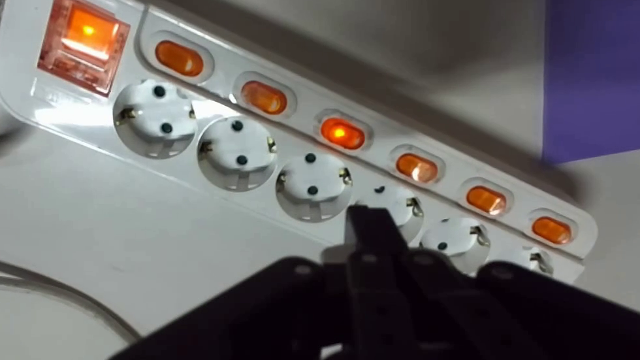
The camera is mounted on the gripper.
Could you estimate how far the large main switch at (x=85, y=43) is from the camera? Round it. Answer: About 21 centimetres
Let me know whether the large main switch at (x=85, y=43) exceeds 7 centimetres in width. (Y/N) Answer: N
